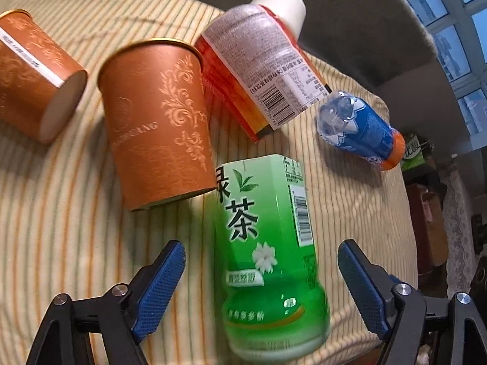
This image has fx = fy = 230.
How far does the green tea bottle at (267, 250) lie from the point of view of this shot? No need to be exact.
around 113 millimetres
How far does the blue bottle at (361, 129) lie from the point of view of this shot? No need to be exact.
around 225 millimetres
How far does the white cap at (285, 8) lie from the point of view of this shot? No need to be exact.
around 197 millimetres
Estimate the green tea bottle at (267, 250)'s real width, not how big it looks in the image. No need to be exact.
around 51 millimetres
